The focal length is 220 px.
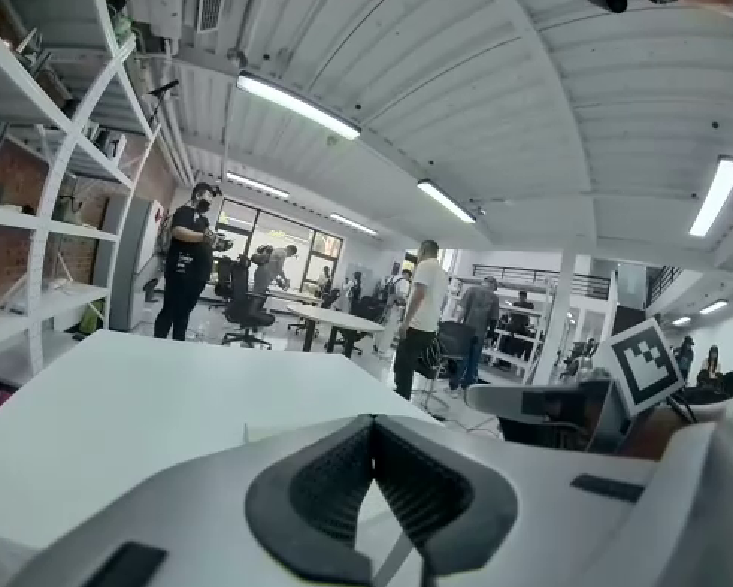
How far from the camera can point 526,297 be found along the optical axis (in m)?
3.616

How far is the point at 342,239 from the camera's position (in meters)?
5.415

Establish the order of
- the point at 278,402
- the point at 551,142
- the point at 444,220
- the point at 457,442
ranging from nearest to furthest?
1. the point at 457,442
2. the point at 278,402
3. the point at 551,142
4. the point at 444,220

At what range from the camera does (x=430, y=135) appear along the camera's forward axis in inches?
86.79

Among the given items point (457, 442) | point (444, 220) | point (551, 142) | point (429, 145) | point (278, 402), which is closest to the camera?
point (457, 442)

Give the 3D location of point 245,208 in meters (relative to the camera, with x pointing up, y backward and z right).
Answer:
(2.113, -5.004, -2.947)

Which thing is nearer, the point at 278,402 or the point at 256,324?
the point at 278,402

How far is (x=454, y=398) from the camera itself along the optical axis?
2.627 metres

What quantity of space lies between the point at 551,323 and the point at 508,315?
0.833m

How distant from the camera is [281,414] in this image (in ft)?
1.243

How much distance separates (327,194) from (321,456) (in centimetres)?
458.4

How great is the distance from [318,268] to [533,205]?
4476 millimetres

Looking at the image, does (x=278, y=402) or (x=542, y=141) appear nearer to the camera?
(x=278, y=402)

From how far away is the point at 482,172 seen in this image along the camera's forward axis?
2524 mm

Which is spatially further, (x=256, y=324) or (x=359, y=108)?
(x=256, y=324)

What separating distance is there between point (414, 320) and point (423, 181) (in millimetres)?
1770

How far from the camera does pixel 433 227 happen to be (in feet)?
15.631

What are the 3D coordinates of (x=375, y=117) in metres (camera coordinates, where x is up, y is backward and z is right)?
(1.933, -2.137, 0.094)

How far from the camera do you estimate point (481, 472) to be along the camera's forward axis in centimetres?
6.0

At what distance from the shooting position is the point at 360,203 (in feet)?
14.804

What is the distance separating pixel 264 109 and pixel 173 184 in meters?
3.477

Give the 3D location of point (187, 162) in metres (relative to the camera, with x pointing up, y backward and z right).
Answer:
(2.358, -3.068, -3.132)

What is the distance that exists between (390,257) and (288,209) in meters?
2.786
